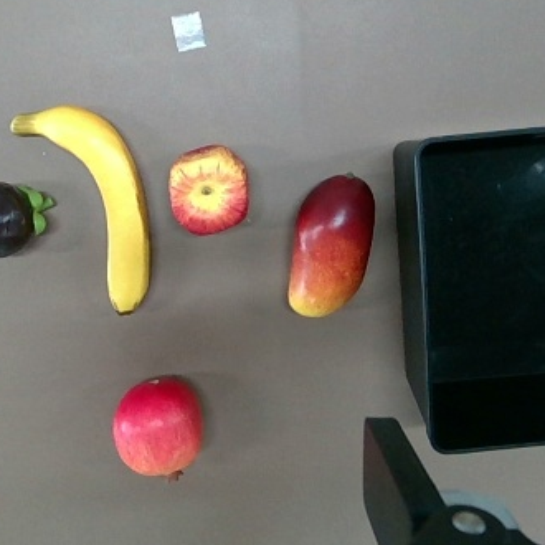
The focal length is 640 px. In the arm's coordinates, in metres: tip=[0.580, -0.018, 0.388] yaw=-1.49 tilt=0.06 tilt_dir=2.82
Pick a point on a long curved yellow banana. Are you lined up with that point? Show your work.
Long curved yellow banana: at (76, 129)
Spot straight below the gripper: (217, 211)
Error right in the picture ≈ -0.113 m
Error up in the picture ≈ 0.062 m
Picture right, in the arm's axes = (cos(yaw), sin(yaw)) = (cos(-1.49), sin(-1.49)) = (0.081, -0.997)
Picture up, in the arm's axes = (-sin(yaw), cos(yaw)) = (0.997, 0.081)
Move = error right × picture right + error up × picture up = -0.113 × (0.081, -0.997) + 0.062 × (0.997, 0.081) = (0.053, 0.118) m
Goal = tip + move = (0.580, -0.018) + (0.053, 0.118) = (0.633, 0.100) m
Length of the move = √(0.053² + 0.118²) = 0.129 m
Lined up (within 0.02 m)? 0.129 ≥ 0.02, so no
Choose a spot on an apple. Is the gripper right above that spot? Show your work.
Apple: at (208, 177)
Spot straight below the gripper: (217, 211)
Error right in the picture ≈ -0.006 m
Error up in the picture ≈ 0.026 m
Picture right, in the arm's axes = (cos(yaw), sin(yaw)) = (cos(-1.49), sin(-1.49)) = (0.081, -0.997)
Picture up, in the arm's axes = (-sin(yaw), cos(yaw)) = (0.997, 0.081)
Move = error right × picture right + error up × picture up = -0.006 × (0.081, -0.997) + 0.026 × (0.997, 0.081) = (0.025, 0.008) m
Goal = tip + move = (0.580, -0.018) + (0.025, 0.008) = (0.605, -0.010) m
Length of the move = √(0.025² + 0.008²) = 0.026 m
Lined up (within 0.02 m)? 0.026 ≥ 0.02, so no
